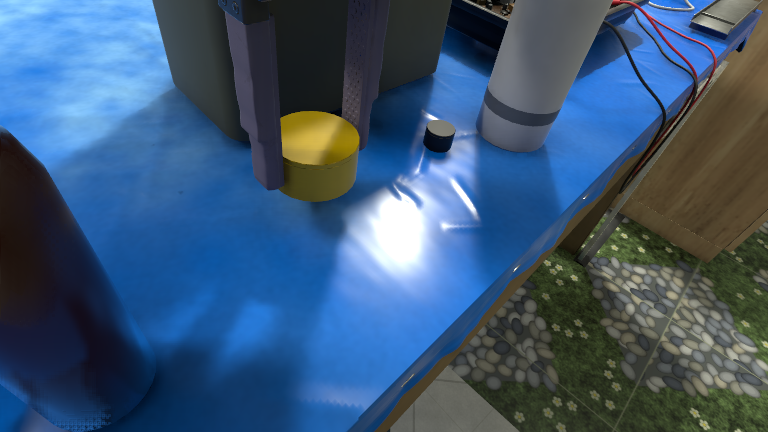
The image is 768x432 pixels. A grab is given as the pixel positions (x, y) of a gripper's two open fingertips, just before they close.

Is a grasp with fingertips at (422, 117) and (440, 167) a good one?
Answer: Yes

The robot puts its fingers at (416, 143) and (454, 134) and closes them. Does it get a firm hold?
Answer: No

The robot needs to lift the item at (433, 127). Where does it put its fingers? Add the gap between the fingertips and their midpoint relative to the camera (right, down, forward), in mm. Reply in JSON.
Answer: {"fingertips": [[424, 119], [447, 165]], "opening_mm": 66, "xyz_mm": [44, -64, 362]}

